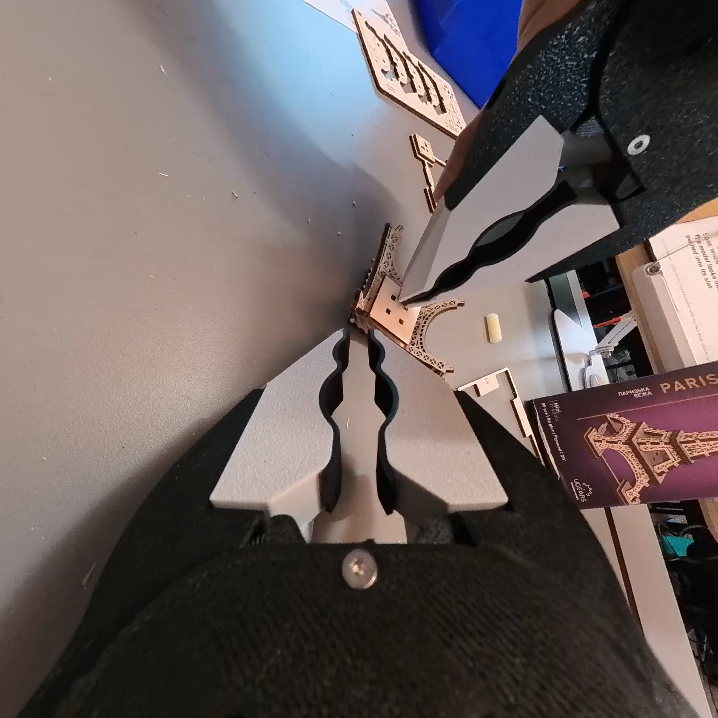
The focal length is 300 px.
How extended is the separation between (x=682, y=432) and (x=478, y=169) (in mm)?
263

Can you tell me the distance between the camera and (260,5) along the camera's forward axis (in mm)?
200

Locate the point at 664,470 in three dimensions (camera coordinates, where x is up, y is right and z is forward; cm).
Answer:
(-8.4, 23.1, 22.8)

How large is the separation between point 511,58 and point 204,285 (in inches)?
20.28

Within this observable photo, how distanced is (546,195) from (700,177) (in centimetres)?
4.7

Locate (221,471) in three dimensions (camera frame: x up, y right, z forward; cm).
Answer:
(-2.6, -3.2, 6.9)

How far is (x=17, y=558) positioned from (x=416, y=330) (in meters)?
0.183

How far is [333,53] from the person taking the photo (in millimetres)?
241

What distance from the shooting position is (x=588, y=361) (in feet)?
1.417

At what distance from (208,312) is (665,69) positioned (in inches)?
6.56

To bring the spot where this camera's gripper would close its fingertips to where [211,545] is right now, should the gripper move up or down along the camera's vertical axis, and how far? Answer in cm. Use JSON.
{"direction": "down", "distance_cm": 4.9}

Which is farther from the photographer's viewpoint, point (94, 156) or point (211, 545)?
point (94, 156)

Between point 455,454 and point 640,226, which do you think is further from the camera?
point 640,226

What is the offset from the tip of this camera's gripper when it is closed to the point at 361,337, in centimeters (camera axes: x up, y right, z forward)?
(-0.2, 0.1, 2.1)

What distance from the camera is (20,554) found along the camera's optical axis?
77 mm

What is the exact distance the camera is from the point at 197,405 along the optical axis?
0.112 metres

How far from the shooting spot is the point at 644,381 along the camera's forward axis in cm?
24.6

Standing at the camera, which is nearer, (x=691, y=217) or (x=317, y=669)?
(x=317, y=669)

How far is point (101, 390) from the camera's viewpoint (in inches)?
3.79

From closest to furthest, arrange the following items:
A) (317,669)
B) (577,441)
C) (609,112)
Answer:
(317,669)
(609,112)
(577,441)

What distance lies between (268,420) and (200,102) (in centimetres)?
16.8

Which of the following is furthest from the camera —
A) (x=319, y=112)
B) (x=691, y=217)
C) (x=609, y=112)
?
(x=691, y=217)

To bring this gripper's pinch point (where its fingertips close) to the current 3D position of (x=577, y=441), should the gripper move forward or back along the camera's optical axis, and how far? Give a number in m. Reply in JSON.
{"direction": "forward", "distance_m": 0.101}

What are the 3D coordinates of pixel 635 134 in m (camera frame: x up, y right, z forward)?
(0.073, 0.090, 0.098)

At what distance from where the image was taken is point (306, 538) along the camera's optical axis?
10.9cm

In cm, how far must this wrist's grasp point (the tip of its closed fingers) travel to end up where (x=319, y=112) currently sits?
16.8

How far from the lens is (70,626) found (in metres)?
0.079
